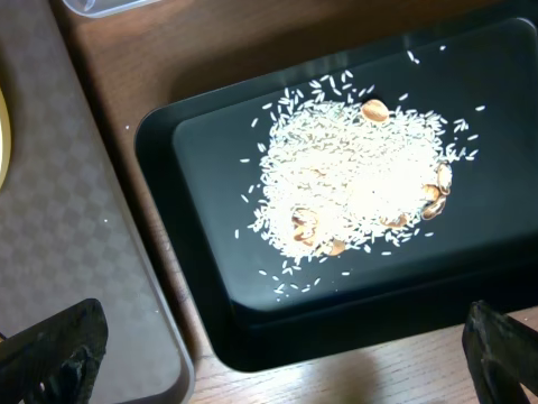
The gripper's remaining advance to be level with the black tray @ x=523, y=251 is 153 mm.
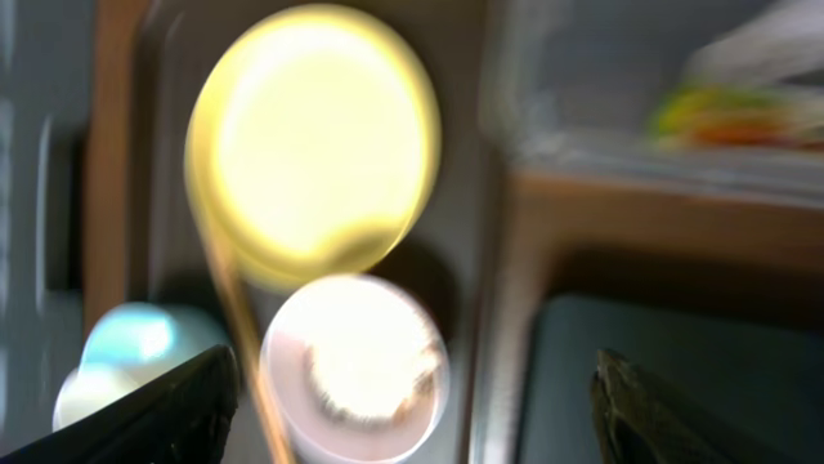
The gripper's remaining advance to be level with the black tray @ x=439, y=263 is 177 mm.
